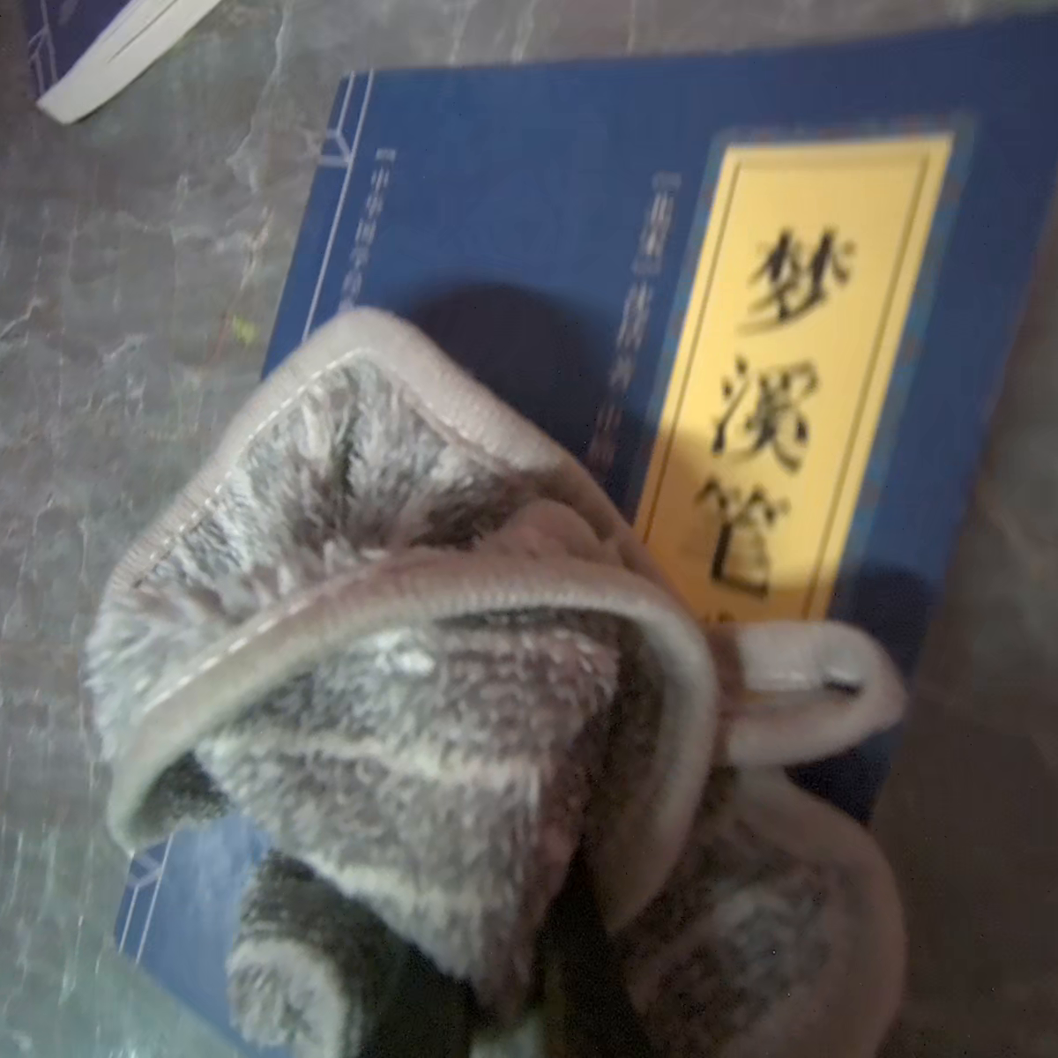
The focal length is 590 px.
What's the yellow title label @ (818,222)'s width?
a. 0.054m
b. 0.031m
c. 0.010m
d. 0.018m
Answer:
b
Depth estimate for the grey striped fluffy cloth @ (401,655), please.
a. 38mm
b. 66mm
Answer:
b
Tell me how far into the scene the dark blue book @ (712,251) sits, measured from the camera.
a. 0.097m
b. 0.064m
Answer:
a
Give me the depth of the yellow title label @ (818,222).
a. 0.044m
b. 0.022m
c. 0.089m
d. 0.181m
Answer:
c
